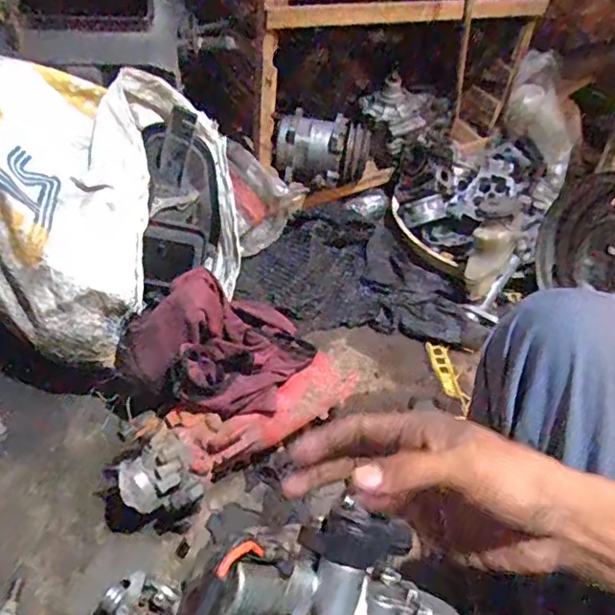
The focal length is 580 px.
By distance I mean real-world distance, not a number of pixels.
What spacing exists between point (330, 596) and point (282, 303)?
87.5 centimetres

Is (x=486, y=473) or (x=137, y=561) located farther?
(x=137, y=561)

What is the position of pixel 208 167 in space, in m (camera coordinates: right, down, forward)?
(-0.156, -0.221, 0.915)

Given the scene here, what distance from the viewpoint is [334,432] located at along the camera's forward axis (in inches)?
13.71

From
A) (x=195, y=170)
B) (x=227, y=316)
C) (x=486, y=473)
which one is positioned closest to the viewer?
(x=486, y=473)

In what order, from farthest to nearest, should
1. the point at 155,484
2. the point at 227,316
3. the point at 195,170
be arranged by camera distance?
1. the point at 195,170
2. the point at 227,316
3. the point at 155,484

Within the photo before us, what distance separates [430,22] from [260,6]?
0.323 metres

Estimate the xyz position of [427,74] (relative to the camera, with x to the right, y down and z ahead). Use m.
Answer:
(0.243, -0.472, 1.173)

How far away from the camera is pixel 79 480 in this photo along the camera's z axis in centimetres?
80.7

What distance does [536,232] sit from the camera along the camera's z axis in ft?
3.631

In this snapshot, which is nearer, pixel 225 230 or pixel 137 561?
pixel 137 561

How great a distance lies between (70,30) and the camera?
968 mm

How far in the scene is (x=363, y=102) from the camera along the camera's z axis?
45.67 inches

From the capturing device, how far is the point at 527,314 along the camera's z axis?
44.1 cm

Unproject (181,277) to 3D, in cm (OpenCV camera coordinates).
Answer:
(-16.9, -4.0, 77.7)

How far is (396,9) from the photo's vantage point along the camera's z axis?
1006 millimetres

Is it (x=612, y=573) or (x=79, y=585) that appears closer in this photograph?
(x=612, y=573)

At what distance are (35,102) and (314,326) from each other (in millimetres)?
548

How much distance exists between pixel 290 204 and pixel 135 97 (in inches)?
14.37

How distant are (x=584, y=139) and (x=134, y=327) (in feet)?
3.399

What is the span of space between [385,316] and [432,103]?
1.691 ft

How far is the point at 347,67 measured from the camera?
44.24 inches

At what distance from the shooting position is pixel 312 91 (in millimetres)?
1141
